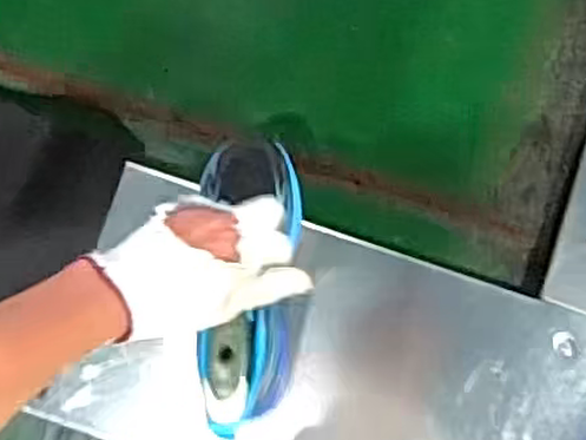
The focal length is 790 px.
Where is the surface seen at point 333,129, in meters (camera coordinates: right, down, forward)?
(0.040, -0.088, 0.756)

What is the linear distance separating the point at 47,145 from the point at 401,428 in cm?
72.3

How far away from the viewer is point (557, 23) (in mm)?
737

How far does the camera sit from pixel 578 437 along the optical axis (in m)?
0.702

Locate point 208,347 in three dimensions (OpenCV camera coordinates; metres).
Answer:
(-0.064, 0.098, 0.637)

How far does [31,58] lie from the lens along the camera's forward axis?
0.784 meters

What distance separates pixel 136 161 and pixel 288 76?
16.3 cm

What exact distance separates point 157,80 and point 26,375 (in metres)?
0.374

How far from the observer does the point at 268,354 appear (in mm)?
651

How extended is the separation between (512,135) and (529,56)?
8.1cm

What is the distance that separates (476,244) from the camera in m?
0.734

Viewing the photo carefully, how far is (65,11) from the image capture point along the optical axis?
79.4 centimetres

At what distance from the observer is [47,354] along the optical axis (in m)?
0.488

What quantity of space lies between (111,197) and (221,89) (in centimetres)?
14.3

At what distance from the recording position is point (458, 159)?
75.3cm

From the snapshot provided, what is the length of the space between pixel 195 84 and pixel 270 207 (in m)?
0.227

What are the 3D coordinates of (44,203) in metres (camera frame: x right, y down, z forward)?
(-0.225, -0.017, 0.762)

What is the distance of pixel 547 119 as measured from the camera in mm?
737
